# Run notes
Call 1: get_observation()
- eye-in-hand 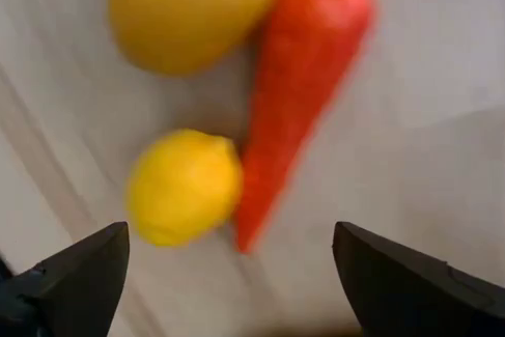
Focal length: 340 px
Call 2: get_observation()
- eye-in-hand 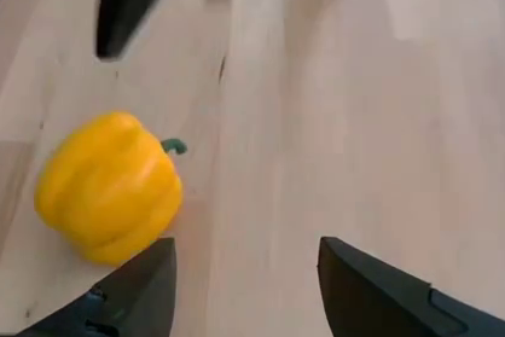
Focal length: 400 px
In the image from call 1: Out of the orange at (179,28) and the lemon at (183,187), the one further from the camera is the lemon.
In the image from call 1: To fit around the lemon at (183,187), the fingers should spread 6.7 cm.
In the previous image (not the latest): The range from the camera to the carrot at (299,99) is 15.1 cm.
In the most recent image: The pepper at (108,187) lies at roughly 20.3 cm from the camera.
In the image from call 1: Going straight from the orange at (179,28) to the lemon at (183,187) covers 7.3 cm.
